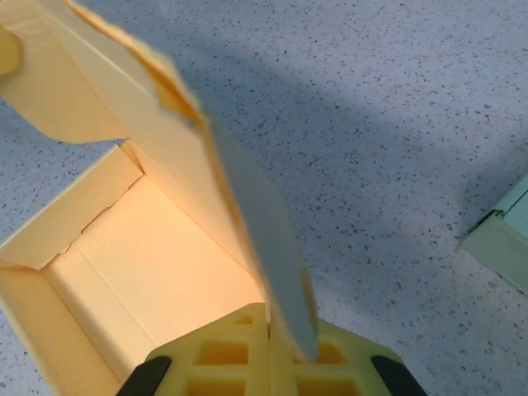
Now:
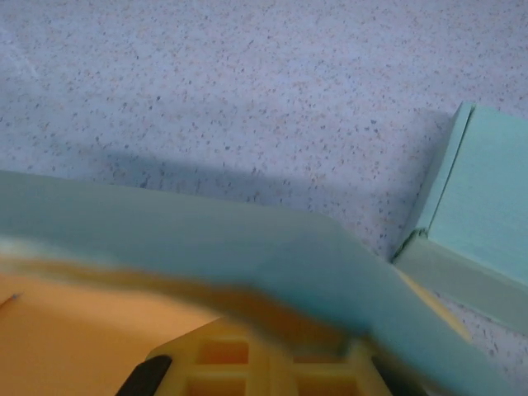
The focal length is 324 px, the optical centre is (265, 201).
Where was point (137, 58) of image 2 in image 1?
[273, 12]
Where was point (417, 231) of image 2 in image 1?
[494, 212]
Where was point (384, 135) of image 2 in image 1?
[494, 122]
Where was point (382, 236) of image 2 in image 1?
[461, 213]
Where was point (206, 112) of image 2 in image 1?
[325, 71]
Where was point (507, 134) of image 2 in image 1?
out of view
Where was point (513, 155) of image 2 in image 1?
out of view
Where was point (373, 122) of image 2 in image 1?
[486, 107]
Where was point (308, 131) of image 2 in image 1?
[416, 104]
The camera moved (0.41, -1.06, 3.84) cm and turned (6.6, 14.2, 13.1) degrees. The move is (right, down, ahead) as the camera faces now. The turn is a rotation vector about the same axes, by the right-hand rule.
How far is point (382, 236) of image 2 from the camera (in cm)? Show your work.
Match in image 1: (461, 213)
Lens distortion: small
Without the rotation = (461, 213) rotated by (-6.6, -14.2, -13.1) degrees = (367, 215)
Disparity in y = 215 - 236 = -21 px
Pixels from centre = 215 - 201 = 14 px
Depth = (focal length × move down - pixels from centre × move ahead) / disparity = (324 × (-1.06) - 14 × 3.84) / (-21) = (-343.44 - 53.76) / (-21) = -397.2 / (-21) = 18.9 cm
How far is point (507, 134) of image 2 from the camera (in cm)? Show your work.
Match in image 1: out of view, so can't triangulate
Estimated depth ≈ 17.8 cm
